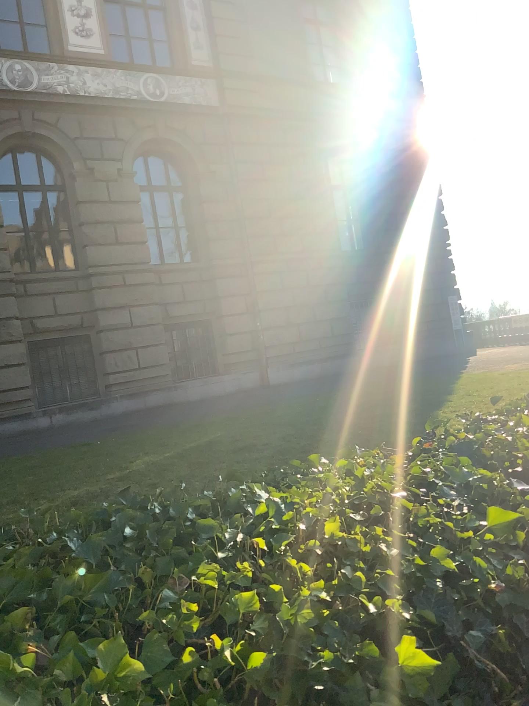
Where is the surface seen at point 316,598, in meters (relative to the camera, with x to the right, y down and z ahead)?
(0.08, 0.37, 0.87)

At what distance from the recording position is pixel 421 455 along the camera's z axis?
154 cm

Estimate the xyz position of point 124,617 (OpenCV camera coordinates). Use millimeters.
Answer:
(-201, 392, 843)

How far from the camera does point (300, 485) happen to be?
4.21 feet

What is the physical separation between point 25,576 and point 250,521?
39cm

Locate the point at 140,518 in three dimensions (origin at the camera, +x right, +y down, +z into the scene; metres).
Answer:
(-0.23, 0.33, 1.10)

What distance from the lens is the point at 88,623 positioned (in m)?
0.83

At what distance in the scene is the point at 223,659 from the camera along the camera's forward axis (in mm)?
774

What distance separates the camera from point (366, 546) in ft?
3.34

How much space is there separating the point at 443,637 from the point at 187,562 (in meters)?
0.41

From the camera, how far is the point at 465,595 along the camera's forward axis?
933 millimetres

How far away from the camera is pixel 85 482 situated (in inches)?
186

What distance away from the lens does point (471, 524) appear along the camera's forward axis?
3.61 feet

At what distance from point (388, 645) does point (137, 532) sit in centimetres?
46

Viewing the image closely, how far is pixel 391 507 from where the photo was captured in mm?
1166

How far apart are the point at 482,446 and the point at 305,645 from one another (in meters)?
0.93
